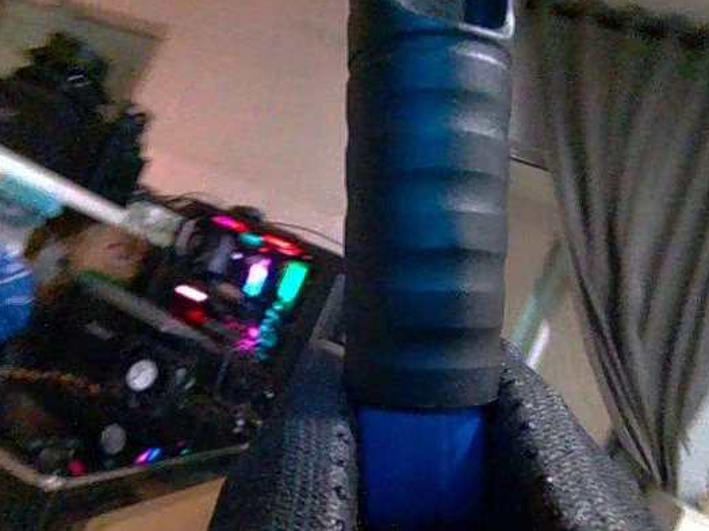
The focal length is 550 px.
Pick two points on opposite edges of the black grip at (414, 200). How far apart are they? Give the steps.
Real span ≈ 2.1 cm
Endpoints: (348, 199), (507, 202)
Apparent span = √((507 - 348)² + (202 - 199)²) = 159 px
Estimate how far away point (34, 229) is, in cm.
115.6
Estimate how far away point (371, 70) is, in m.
0.07
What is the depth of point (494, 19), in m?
0.07
